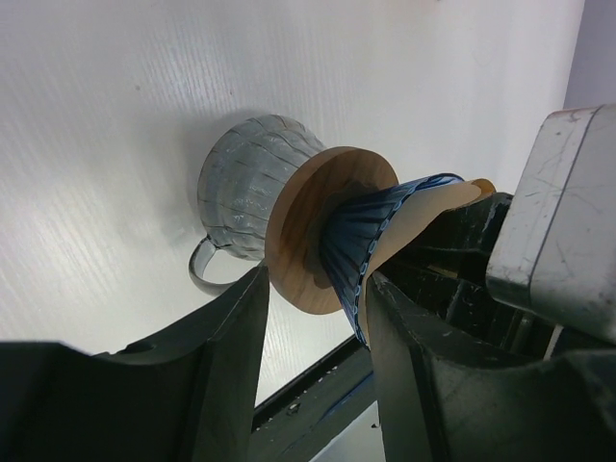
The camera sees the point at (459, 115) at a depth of 43.7 cm.
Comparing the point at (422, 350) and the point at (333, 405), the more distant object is the point at (333, 405).
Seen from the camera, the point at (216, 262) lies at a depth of 29.5 cm.
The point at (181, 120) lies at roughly 24.1 cm from the camera.
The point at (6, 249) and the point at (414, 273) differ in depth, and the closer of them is the point at (414, 273).
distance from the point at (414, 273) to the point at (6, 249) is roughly 21.7 cm
